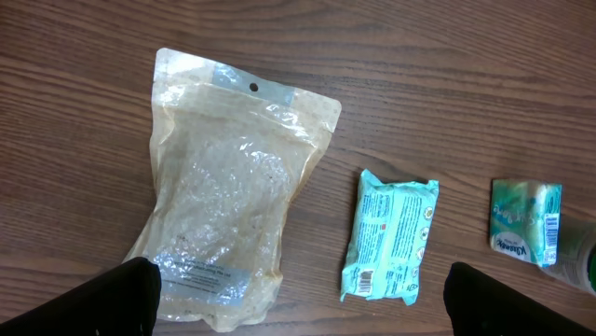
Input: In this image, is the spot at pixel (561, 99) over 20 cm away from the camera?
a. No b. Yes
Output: b
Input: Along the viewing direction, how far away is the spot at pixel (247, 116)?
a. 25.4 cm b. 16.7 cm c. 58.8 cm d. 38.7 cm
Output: a
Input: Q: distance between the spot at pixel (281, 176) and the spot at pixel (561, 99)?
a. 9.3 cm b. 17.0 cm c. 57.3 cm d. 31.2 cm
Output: d
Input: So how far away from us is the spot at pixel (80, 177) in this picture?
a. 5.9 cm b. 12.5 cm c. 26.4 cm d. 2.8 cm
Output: c
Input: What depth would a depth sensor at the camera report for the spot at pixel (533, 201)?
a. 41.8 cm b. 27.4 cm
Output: b
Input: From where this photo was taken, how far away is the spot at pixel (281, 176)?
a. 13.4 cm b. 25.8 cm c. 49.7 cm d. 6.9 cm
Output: b
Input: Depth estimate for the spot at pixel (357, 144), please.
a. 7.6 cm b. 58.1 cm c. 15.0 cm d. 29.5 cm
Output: d
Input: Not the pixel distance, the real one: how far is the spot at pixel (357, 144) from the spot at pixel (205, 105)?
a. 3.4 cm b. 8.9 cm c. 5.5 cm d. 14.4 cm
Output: d
